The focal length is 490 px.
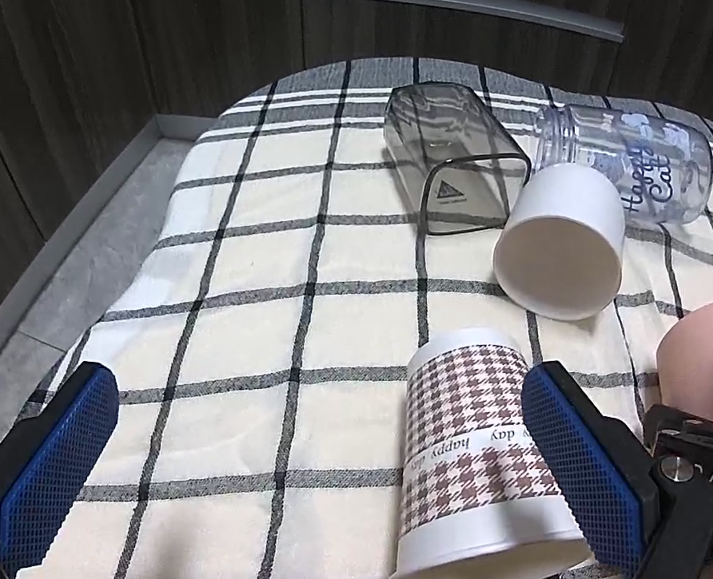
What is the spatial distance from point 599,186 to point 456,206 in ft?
0.299

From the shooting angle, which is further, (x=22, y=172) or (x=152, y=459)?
(x=22, y=172)

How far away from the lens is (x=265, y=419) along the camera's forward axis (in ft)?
0.708

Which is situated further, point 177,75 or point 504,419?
point 177,75

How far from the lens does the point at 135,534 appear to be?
177mm

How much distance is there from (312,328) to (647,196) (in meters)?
0.219

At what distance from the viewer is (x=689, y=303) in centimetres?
26.1

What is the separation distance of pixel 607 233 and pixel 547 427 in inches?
5.66

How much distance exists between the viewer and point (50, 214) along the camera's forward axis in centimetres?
79.4

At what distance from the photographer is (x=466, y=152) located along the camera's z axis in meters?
0.266

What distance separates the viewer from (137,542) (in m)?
0.174

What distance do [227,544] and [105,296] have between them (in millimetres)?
795

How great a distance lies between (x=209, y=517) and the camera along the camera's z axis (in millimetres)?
186

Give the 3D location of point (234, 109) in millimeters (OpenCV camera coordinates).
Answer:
(-100, -147, 375)

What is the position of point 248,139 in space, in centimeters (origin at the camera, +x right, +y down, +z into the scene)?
(-8.0, -11.2, 34.9)

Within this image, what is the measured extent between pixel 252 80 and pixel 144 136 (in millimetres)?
314

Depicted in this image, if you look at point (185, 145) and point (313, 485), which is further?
point (185, 145)

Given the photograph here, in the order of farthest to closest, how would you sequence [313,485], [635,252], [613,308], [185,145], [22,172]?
1. [185,145]
2. [22,172]
3. [635,252]
4. [613,308]
5. [313,485]

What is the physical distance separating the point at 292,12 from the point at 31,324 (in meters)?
0.782

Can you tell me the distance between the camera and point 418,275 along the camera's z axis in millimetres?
272

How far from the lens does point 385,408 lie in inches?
8.74

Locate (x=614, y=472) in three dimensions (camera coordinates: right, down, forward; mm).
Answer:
(46, 34, 76)

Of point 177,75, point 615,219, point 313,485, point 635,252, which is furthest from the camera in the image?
point 177,75
